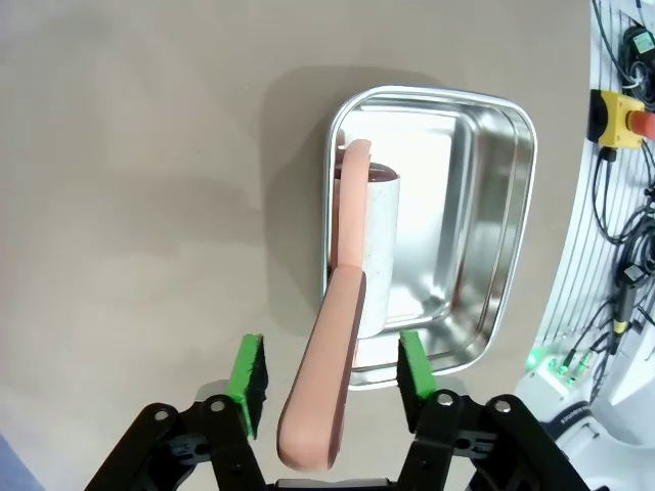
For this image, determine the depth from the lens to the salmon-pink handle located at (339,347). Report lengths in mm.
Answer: The camera is 131 millimetres from the salmon-pink handle located at (339,347).
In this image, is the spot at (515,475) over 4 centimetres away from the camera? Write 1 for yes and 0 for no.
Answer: 1
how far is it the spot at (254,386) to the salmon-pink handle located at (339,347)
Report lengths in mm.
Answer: approx 34 millimetres
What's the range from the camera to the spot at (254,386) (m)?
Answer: About 0.114 metres from the camera.
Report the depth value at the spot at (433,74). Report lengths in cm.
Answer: Its depth is about 21.3 centimetres.
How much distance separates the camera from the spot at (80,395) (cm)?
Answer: 25.0 centimetres or so.
